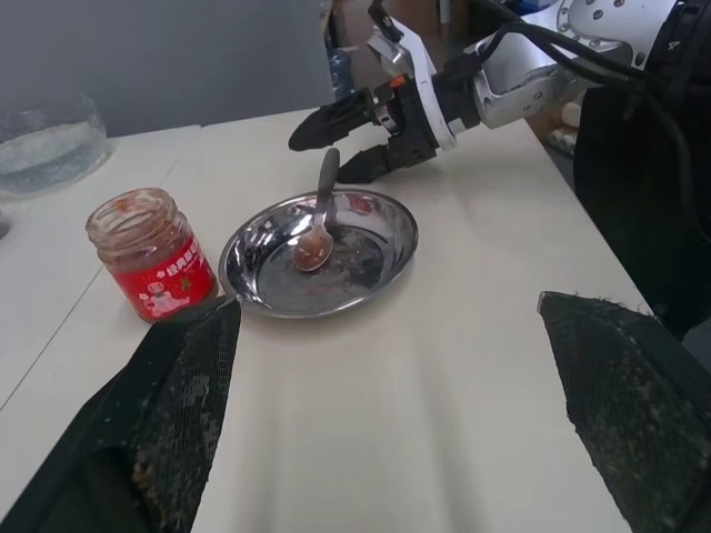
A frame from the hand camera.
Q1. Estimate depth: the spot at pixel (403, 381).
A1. Roughly 23.8 centimetres.

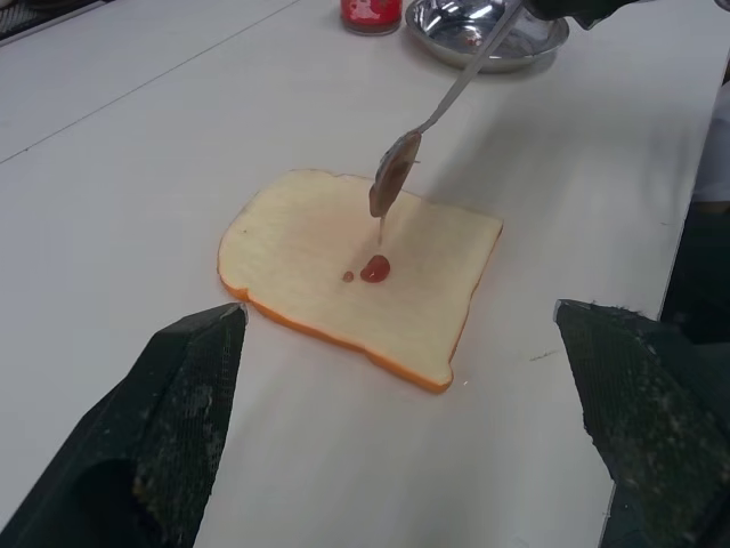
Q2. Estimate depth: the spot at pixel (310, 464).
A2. Roughly 17.7 centimetres.

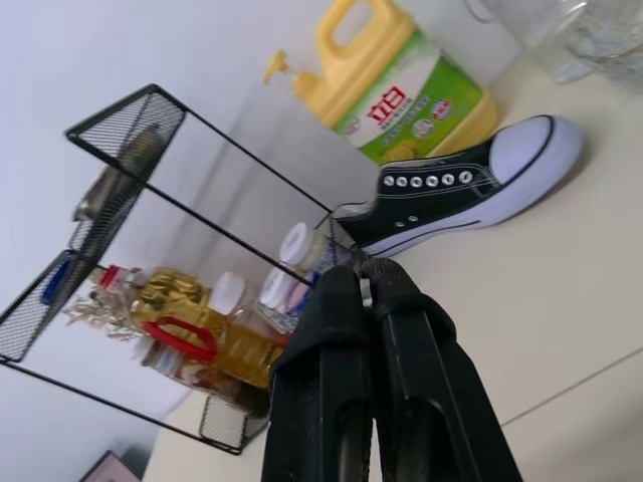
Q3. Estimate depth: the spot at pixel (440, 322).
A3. Roughly 7.1 centimetres.

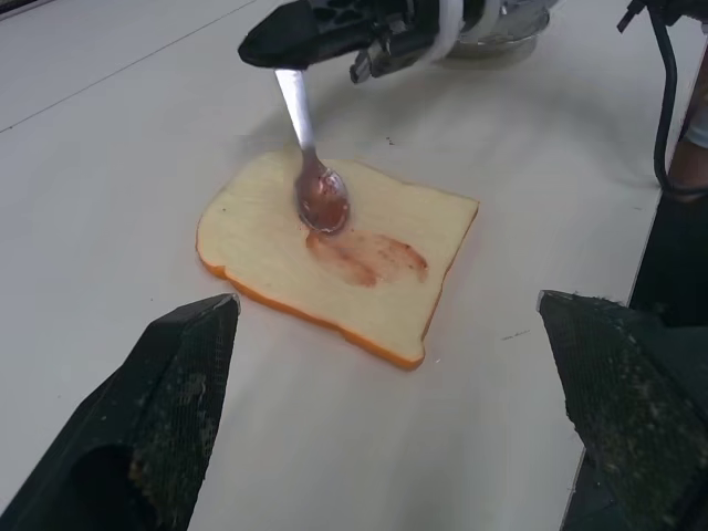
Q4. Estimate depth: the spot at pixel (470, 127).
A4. Roughly 30.9 centimetres.

